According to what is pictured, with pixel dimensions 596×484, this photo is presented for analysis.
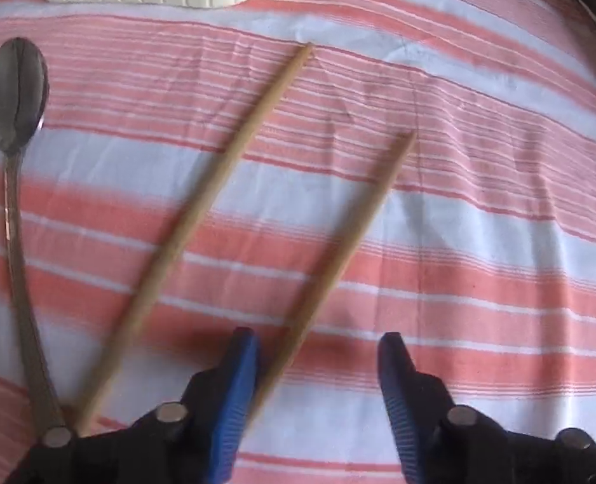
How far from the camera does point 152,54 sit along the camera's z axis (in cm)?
17.1

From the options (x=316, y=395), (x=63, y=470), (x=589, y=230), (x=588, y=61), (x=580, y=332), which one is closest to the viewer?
(x=63, y=470)

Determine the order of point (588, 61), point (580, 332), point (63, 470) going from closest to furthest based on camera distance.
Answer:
1. point (63, 470)
2. point (580, 332)
3. point (588, 61)

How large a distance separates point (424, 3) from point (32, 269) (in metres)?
0.277

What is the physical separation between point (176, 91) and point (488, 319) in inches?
6.53

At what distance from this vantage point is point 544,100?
0.205 metres

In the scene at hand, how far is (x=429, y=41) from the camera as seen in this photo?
0.676 feet

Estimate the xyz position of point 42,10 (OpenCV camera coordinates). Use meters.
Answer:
(-0.170, -0.149, 0.181)

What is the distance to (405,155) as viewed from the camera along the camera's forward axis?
0.543 ft

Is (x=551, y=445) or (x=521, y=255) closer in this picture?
(x=551, y=445)

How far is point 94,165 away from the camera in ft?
0.467

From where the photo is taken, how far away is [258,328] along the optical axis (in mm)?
127

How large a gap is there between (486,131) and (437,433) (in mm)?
163

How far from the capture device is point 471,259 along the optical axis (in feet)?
0.482

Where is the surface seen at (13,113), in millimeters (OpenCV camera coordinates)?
(-132, -58, 138)

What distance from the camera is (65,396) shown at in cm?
10.6

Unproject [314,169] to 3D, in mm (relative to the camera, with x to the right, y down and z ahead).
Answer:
(7, -29, 156)

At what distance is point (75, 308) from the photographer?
0.119 metres

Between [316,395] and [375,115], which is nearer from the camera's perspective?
[316,395]

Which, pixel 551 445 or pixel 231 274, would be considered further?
pixel 231 274

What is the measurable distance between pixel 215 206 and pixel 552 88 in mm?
237

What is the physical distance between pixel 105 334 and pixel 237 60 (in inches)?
5.45

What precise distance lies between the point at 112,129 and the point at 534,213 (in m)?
0.197
